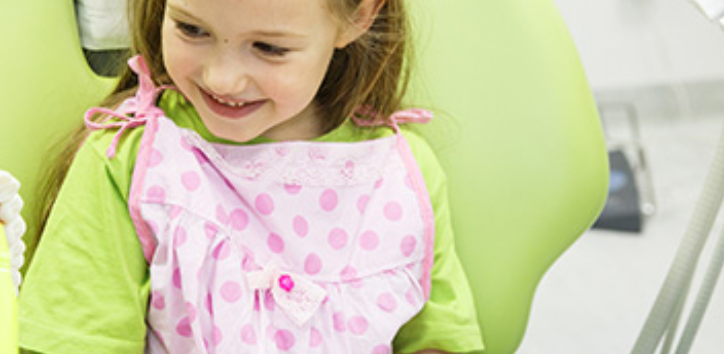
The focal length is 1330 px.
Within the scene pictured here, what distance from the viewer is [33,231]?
1195mm

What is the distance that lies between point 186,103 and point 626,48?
1853 mm

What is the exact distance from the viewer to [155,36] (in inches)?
47.4

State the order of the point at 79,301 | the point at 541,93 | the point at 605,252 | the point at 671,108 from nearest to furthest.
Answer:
the point at 79,301 < the point at 541,93 < the point at 605,252 < the point at 671,108

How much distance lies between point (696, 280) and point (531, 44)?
132 cm

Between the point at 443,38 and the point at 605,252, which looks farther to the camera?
the point at 605,252

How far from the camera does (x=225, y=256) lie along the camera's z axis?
1.13 metres

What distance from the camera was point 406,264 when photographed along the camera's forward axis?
1.17 m

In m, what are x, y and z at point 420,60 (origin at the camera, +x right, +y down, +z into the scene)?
(0.06, -0.11, 1.30)

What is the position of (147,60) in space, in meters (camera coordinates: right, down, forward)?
(-0.20, -0.11, 1.20)

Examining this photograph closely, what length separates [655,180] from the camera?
2.76 metres

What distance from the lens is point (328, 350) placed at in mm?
1130

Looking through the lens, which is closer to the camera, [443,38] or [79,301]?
[79,301]

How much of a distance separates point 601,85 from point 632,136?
5.2 inches

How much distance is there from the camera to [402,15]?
1208mm

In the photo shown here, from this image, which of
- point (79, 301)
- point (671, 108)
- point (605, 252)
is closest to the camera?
point (79, 301)

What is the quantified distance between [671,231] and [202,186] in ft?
5.29

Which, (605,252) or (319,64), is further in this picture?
(605,252)

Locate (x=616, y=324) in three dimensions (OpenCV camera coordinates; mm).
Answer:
(427, 248, 2286)

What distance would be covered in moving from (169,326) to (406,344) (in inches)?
8.5

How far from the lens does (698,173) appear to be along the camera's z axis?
2.79m

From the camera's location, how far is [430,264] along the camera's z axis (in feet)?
3.90

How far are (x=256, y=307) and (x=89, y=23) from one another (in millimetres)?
369
